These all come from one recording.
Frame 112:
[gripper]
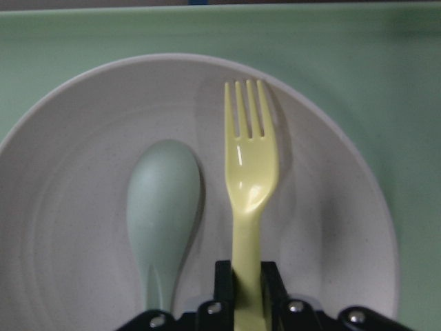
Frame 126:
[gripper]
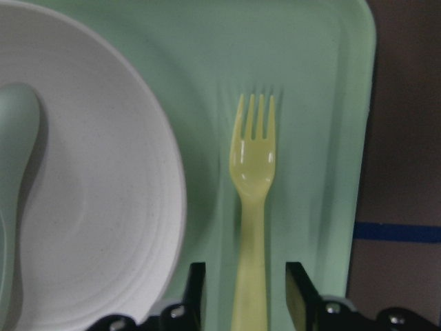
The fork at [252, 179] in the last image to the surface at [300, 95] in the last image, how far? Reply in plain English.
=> Roughly 54 mm.
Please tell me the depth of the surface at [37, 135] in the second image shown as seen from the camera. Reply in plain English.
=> It's 179 mm away.
